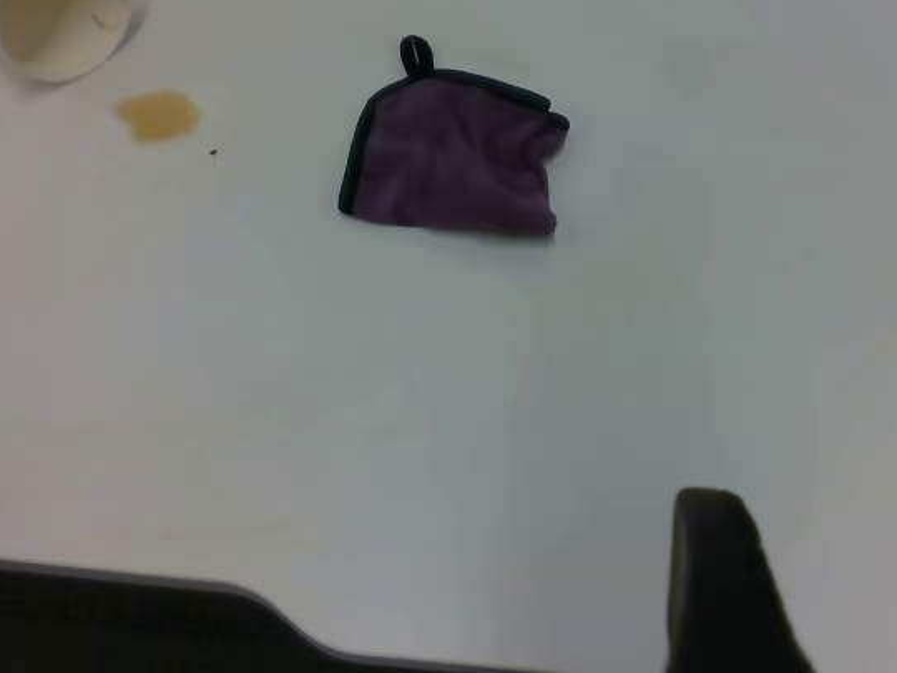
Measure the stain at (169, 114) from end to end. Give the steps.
Real size ~ 3.7 cm
Edge pixels: (130, 124), (194, 108)
Size in the image = sqrt((194 - 130)**2 + (124 - 108)**2) = 66 px
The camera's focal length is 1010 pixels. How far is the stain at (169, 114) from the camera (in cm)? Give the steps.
Depth = focal length * real size / size in the image = 1010 * 3.7 / 66 = 56.6 cm
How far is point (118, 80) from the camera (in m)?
0.603
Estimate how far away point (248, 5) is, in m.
0.639
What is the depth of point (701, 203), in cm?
58.1
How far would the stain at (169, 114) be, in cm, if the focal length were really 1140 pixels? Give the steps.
Depth = focal length * real size / size in the image = 1140 * 3.7 / 66 = 63.9 cm
